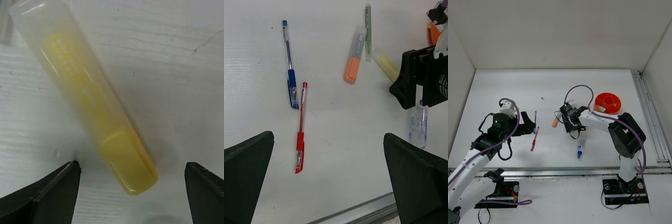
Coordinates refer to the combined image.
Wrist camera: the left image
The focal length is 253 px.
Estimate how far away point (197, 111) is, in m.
0.151
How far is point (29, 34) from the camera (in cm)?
11.9
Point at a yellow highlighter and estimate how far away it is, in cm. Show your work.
Pixel: (85, 91)
Edge pixels: (69, 104), (107, 79)
Span in the image = sqrt((107 - 69)^2 + (104 - 79)^2) = 45 px
Real span ≈ 2.4 cm
Distance = focal length * real span / span in the image = 253 * 2.4 / 45 = 13.5 cm
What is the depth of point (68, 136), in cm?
14.2
